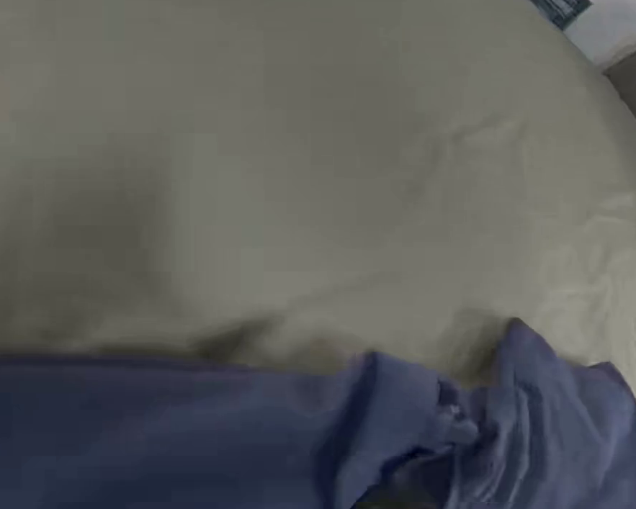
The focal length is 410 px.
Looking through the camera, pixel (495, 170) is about thirty-four centimetres away.
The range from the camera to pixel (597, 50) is one hundred one centimetres.
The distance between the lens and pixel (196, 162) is nineteen centimetres.
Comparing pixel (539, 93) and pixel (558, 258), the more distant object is pixel (539, 93).
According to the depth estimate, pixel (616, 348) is thirty-seven centimetres from the camera.
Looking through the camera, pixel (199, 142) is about twenty centimetres away.
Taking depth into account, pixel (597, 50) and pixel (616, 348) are one hundred fourteen centimetres apart.
